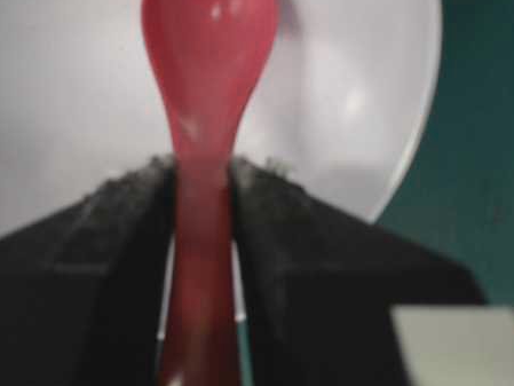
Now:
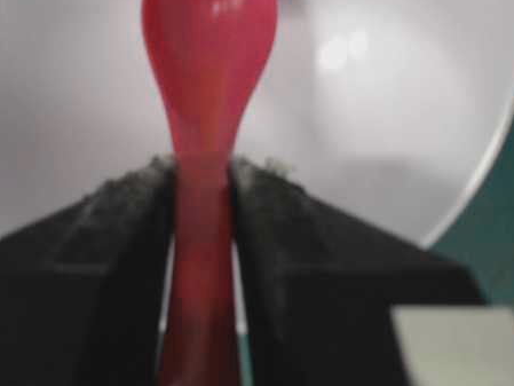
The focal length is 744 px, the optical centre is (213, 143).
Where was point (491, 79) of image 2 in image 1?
[407, 85]
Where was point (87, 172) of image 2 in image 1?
[18, 185]
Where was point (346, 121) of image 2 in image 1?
[276, 134]
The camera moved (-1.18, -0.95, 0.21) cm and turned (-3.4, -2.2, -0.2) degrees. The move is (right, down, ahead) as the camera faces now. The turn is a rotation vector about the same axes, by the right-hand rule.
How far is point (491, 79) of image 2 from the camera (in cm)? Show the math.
Same point in image 1: (407, 85)
Lens distortion: small
Without the rotation = (407, 85) rotated by (3.4, 2.2, 0.2) degrees = (439, 40)
Shift in x = 439 − 491 = -52 px
Pixels from centre = 439 − 213 = 226 px
Depth = (focal length × move right − pixels from centre × move ahead) ÷ shift = (744 × (-1.18) − 226 × 0.21) ÷ (-52) = (-877.92 − 47.46) ÷ (-52) = -925.38 ÷ (-52) = 17.8 cm
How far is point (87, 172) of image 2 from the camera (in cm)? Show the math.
Same point in image 1: (18, 185)
Lens distortion: small
Without the rotation = (18, 185) rotated by (3.4, 2.2, 0.2) degrees = (48, 140)
Shift in x = 48 − 87 = -39 px
Pixels from centre = 48 − 213 = -165 px
Depth = (focal length × move right − pixels from centre × move ahead) ÷ shift = (744 × (-1.18) − (-165) × 0.21) ÷ (-39) = (-877.92 − (-34.65)) ÷ (-39) = -843.27 ÷ (-39) = 21.6 cm
